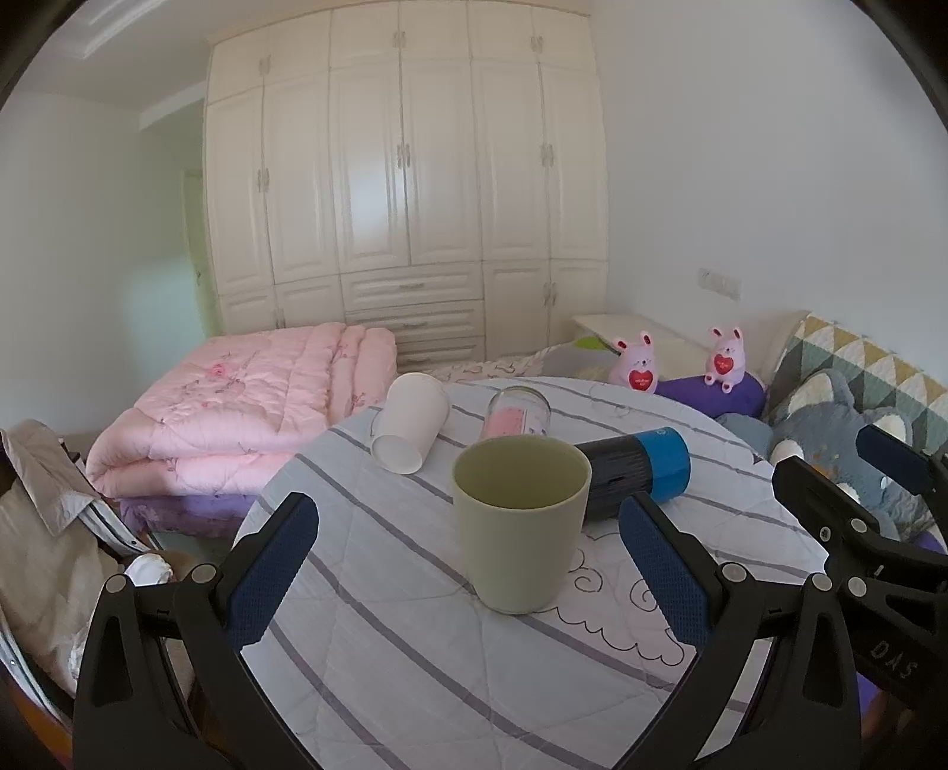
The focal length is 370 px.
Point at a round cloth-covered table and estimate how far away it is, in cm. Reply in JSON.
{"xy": [414, 651], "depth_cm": 18.1}
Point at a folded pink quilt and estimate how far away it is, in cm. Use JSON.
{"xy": [236, 414], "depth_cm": 78.1}
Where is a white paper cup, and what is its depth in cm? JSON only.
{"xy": [409, 429], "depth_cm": 34.1}
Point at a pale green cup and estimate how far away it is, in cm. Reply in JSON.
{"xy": [522, 522], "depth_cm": 16.5}
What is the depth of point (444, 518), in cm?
29.4
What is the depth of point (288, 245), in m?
1.745
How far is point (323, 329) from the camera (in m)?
1.476
